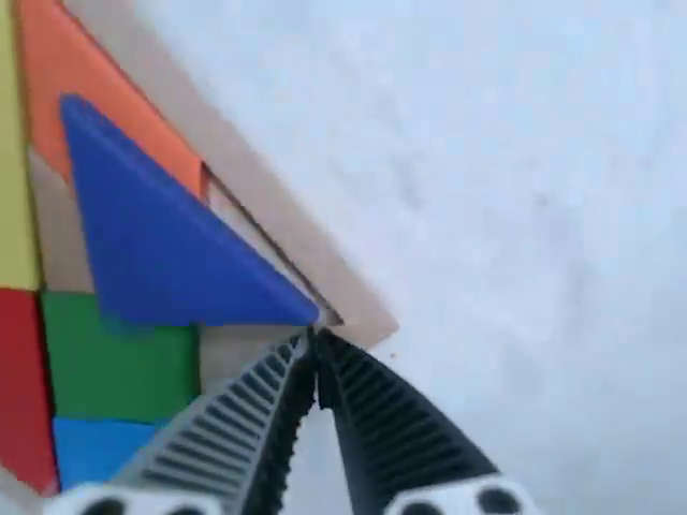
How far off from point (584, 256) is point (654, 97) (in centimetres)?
3.9

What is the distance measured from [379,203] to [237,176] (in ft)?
0.113

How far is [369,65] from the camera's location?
0.354 ft

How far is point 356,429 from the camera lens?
92mm

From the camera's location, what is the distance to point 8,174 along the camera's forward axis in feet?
0.348

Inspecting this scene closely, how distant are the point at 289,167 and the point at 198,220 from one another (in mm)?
25

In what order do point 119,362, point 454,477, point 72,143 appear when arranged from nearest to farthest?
point 454,477 → point 72,143 → point 119,362

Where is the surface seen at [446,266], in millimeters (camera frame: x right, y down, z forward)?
(26, 2, 124)

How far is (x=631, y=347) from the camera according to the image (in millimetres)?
131

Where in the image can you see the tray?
[311, 251]

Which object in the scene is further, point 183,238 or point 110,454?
point 110,454

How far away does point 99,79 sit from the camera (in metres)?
0.100

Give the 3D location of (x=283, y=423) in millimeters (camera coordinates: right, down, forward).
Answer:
(-12, 33, 98)

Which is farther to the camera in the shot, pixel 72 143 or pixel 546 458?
pixel 546 458

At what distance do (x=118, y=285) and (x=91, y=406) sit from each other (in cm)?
3.8

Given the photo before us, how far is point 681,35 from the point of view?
0.105 meters

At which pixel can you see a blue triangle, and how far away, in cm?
(161, 247), 10.8 cm

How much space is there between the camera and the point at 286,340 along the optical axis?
0.382 ft

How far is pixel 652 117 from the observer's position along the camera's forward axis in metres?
0.111
